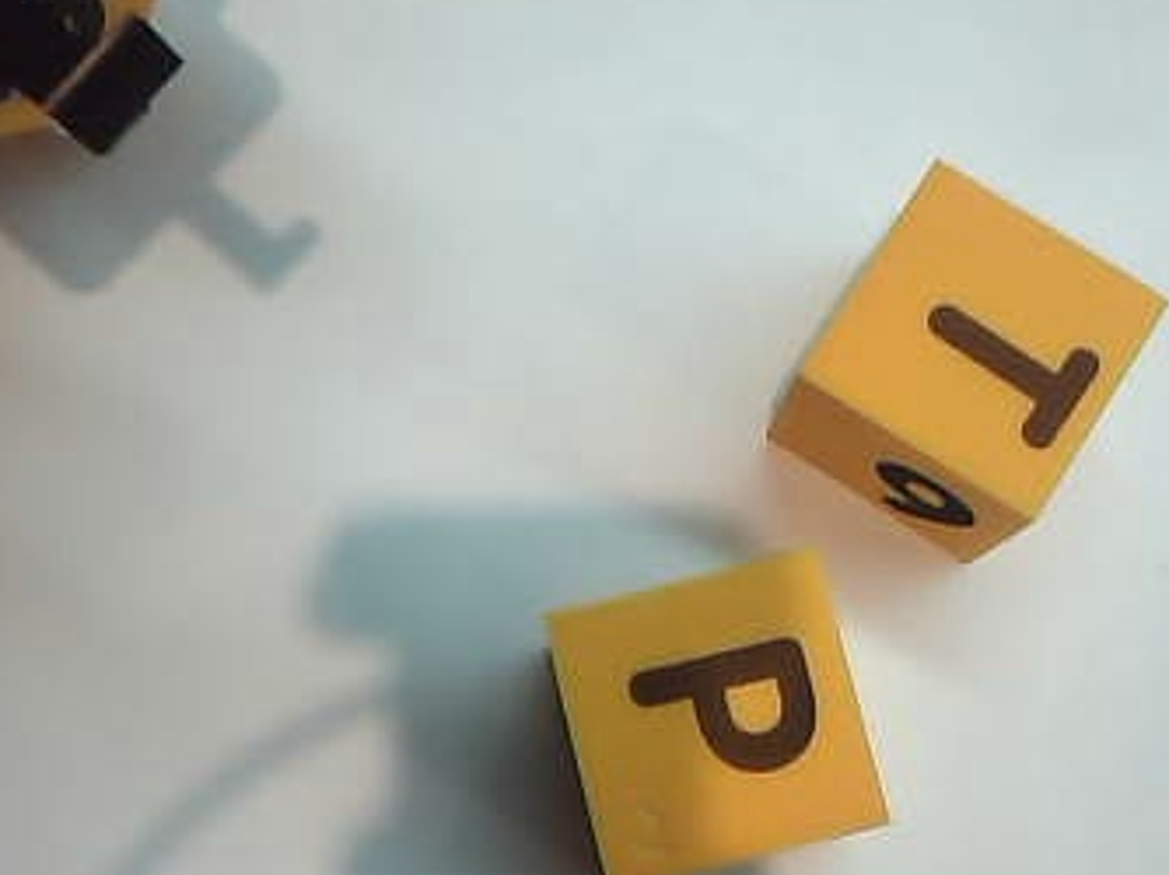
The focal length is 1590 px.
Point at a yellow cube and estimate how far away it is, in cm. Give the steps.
Location: (719, 729)
Edge pixels: (578, 755), (853, 685)
Span in the image = sqrt((853 - 578)**2 + (755 - 685)**2) = 284 px
Physical span ~ 4.9 cm
Distance = focal length * physical span / span in the image = 1590 * 4.9 / 284 = 27.4 cm
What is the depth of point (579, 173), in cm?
34.5
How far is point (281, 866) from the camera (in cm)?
31.6
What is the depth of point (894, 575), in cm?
33.2
